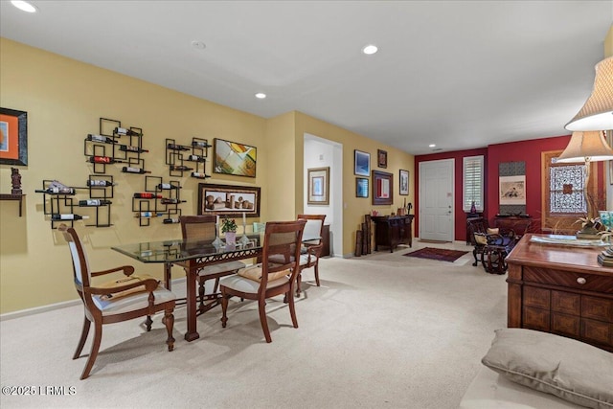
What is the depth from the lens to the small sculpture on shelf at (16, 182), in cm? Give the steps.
Edges: (15, 167), (16, 194)
True span parallel to the image plane: about 25.6 cm
Apparent span = sqrt((16 - 15)^2 + (194 - 167)^2) = 27 px
Focal length: about 280 px
Distance from the camera = focal length * true span / apparent span = 280 * 25.6 / 27 = 265.5 cm
